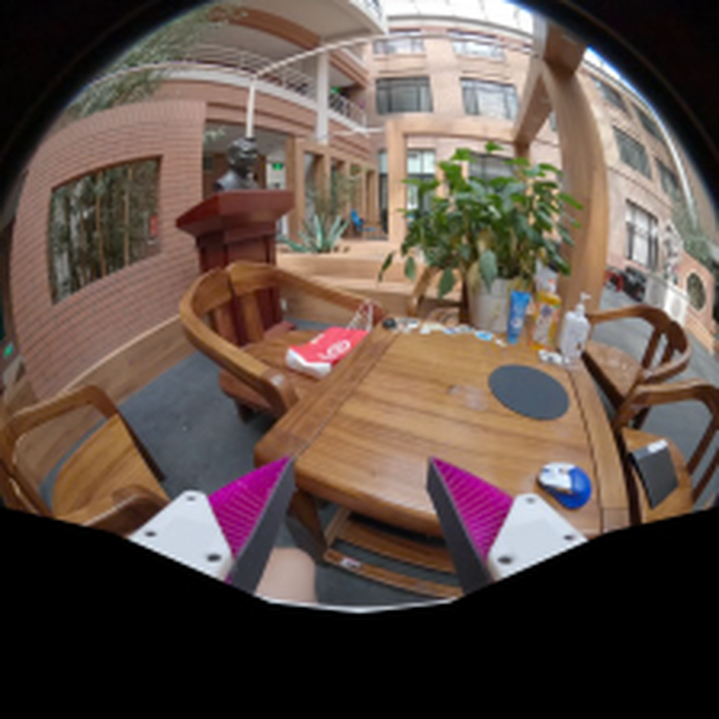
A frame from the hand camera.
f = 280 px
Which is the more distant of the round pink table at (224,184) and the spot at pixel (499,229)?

round pink table not found

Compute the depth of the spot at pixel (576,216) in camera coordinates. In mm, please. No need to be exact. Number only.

1206

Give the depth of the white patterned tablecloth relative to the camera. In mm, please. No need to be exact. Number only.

white patterned tablecloth not visible

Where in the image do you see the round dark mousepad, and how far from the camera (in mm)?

(531,389), 558 millimeters

